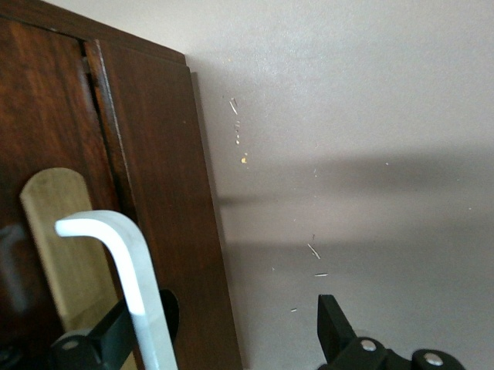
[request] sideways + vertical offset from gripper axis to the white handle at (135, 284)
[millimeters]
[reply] 36 millimetres to the left, 26 millimetres up
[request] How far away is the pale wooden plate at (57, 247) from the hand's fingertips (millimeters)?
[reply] around 89 millimetres
